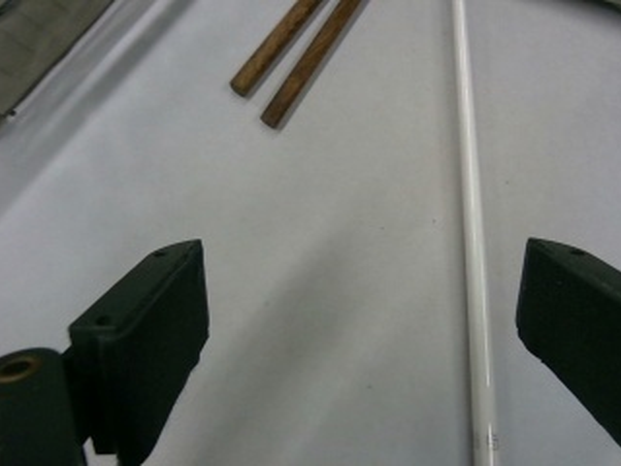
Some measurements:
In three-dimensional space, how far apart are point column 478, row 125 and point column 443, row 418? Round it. 11 centimetres
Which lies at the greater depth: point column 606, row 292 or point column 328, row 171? point column 328, row 171
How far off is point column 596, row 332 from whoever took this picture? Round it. 7 centimetres
